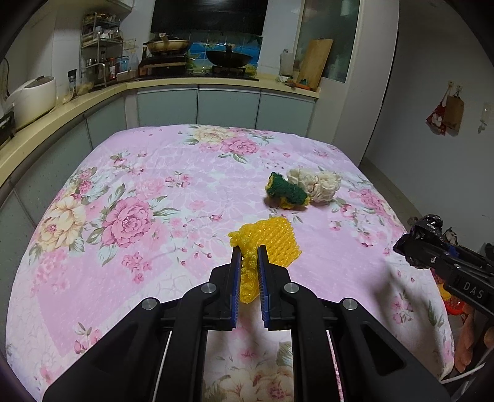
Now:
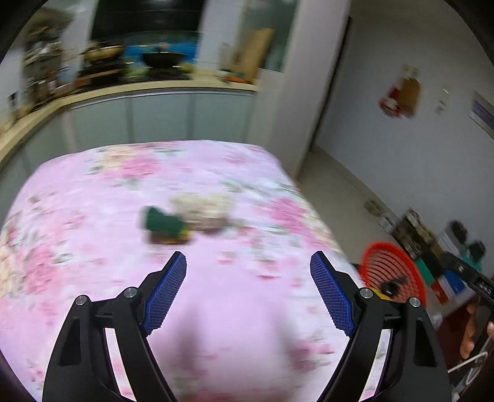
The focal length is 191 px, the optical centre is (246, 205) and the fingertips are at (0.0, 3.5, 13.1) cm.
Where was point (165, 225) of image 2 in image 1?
[292, 190]
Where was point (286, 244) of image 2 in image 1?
[377, 221]
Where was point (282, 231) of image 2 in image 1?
[372, 212]
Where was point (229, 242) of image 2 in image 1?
[336, 214]
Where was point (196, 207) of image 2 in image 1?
[314, 179]
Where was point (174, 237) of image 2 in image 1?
[296, 202]
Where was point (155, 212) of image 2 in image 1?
[282, 178]
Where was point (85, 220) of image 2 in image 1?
[189, 181]
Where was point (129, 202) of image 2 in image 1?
[237, 171]
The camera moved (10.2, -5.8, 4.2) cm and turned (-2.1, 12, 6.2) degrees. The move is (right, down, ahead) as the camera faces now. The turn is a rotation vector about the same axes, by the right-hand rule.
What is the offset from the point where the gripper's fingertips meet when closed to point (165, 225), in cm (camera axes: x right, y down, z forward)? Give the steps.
Same point in image 1: (292, 190)
Lens distortion: too large to triangulate
Estimated depth ~ 21.6 cm
Right of the camera ~ -9.9 cm
Down from the camera ~ 2.4 cm
From the fingertips = (right, down, depth) - fingertips = (-9.9, 2.4, 21.6) - (0.0, 3.5, 13.1) = (-9.9, -1.1, 8.5) cm
Between the fingers? no
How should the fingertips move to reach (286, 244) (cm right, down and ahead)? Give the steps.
Same point in image 1: (377, 221)
Lens distortion: noticeable, but triangulation still works here
Without the rotation = (377, 221) rotated by (2.1, -12, -6.2) degrees = (325, 202)
Parallax in y = 202 - 244 = -42 px
Pixels from centre = 202 - 205 = -3 px
Depth = (focal length * move down - pixels from centre * move ahead) / parallax = (191 * (-5.8) - (-3) * 4.2) / (-42) = (-1107.8 - (-12.6)) / (-42) = -1095.2 / (-42) = 26.1 cm
Right of the camera ~ 5.7 cm
Down from the camera ~ 5.4 cm
From the fingertips = (right, down, depth) - fingertips = (5.7, 5.4, 26.1) - (0.0, 3.5, 13.1) = (5.7, 1.9, 13.0) cm
Between the fingers? no
